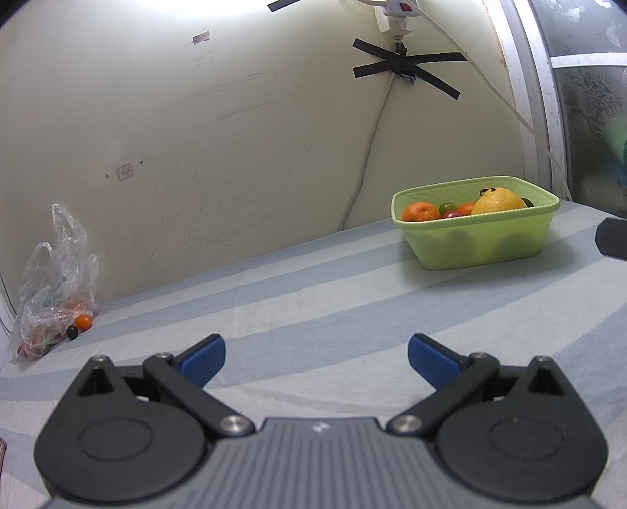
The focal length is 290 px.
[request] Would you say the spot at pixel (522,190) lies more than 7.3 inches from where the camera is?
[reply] yes
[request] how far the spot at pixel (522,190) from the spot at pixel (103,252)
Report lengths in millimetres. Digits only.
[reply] 670
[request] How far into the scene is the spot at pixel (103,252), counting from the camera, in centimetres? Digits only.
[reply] 43.4
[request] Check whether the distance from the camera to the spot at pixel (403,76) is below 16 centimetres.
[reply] no
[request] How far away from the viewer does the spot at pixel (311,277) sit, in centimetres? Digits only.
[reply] 32.9
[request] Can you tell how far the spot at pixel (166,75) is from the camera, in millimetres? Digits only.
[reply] 343
